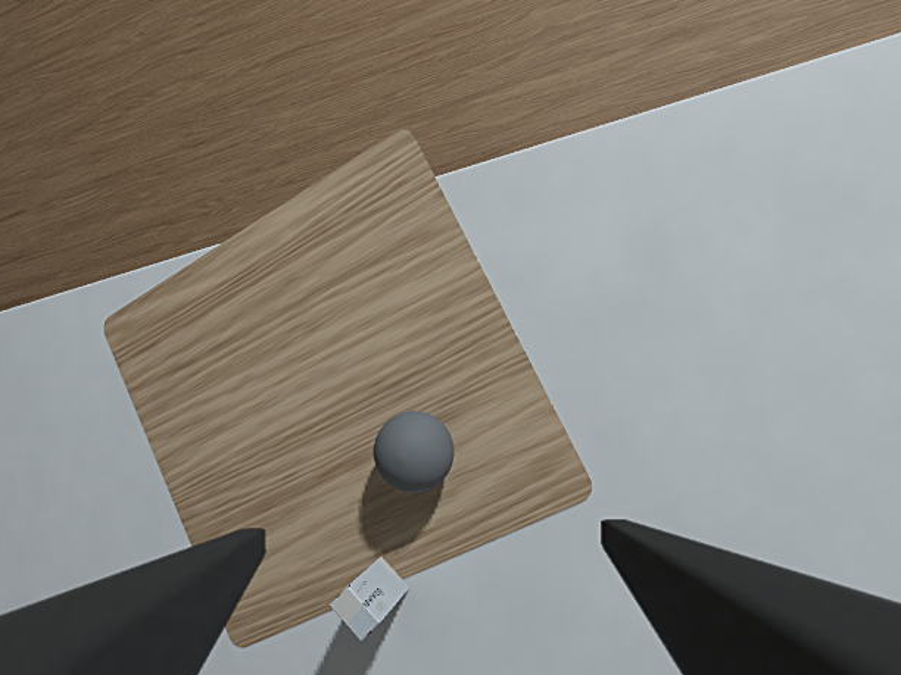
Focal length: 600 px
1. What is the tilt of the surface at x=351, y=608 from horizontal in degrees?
Around 0°
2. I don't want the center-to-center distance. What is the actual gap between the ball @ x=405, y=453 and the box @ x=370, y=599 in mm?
Around 57 mm
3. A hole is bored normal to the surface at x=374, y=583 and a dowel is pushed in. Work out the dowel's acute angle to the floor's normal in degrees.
Around 90°
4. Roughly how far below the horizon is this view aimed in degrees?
Around 76°
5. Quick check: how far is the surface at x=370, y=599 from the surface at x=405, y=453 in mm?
Around 92 mm
